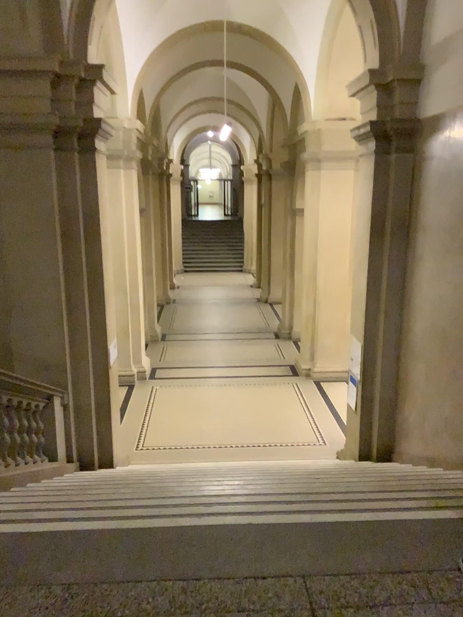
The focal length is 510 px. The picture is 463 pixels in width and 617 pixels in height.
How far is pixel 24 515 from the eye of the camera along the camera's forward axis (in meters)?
2.09

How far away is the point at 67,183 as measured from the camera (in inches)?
196

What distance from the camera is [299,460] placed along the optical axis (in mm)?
4996

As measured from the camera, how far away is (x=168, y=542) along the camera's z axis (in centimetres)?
192

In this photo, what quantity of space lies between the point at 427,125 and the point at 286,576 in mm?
4290

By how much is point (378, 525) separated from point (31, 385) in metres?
3.15

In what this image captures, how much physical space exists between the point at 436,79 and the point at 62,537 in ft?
15.0

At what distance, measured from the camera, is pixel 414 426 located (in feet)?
16.2

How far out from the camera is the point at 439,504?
232cm

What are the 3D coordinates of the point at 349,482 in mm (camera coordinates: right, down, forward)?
(702, 1064, 3004)

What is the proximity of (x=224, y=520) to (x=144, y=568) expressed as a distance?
383 millimetres

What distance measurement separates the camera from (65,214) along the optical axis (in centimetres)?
497

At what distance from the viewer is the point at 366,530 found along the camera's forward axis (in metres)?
1.98

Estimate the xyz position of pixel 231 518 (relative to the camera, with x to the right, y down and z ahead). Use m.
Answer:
(0.00, 0.87, 2.06)

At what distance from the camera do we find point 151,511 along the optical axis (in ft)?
6.88

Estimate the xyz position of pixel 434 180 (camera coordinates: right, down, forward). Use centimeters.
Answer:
(187, -111, 467)

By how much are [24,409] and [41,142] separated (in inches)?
98.1
